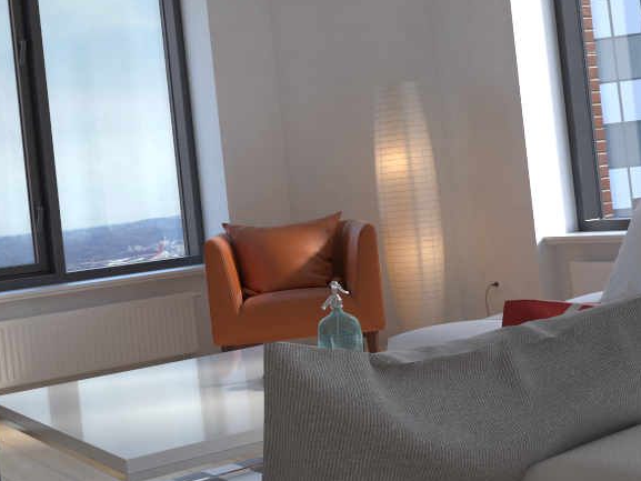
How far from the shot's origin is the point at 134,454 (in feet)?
7.03

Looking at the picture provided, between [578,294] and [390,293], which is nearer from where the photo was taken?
[578,294]

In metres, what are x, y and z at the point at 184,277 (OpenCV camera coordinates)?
(-0.83, 0.22, 5.97)

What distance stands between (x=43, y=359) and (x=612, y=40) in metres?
3.59

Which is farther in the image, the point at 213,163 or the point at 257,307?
the point at 213,163

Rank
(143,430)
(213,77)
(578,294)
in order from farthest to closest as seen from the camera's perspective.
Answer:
(213,77), (578,294), (143,430)

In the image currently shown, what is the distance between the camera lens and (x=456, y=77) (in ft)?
19.3

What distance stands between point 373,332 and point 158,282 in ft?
4.99

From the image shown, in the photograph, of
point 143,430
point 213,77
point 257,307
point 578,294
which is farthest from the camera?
point 213,77

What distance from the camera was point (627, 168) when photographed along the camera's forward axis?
556 cm

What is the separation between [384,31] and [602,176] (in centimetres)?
154

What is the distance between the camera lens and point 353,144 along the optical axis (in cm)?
614

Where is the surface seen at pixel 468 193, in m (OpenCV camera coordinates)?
(0.87, -0.28, 5.93)

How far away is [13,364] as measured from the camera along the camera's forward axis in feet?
17.2

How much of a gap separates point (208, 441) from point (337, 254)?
3.48 metres

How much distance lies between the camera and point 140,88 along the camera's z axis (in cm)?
616

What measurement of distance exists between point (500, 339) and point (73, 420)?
181 centimetres

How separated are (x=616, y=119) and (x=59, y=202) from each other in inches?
128

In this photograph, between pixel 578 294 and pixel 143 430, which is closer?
pixel 143 430

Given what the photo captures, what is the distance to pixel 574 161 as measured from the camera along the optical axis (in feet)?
18.7

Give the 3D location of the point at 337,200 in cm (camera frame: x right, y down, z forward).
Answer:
(10, -25, 618)

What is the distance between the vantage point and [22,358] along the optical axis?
5.28 metres

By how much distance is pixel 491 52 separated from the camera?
222 inches
